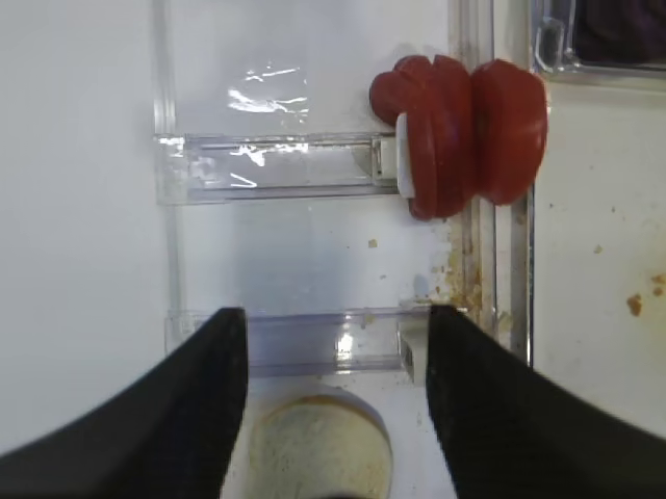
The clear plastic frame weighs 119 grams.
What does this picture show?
Two dark gripper fingers reach over a pale surface with a clear plastic frame, some red pieces resting on it, a round pale item below and scattered crumbs.
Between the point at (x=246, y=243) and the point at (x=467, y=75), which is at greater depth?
It's the point at (x=246, y=243).
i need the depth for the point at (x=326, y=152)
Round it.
The depth is 0.29 m.
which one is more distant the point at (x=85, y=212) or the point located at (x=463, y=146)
The point at (x=85, y=212) lies farther out.
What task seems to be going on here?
Handling or assembling food.
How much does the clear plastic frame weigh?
The clear plastic frame weighs 119 grams.
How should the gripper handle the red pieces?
Hold them gently, since they look soft and could be squashed.
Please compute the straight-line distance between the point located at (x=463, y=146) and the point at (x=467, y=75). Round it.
I'd say 0.04 m.
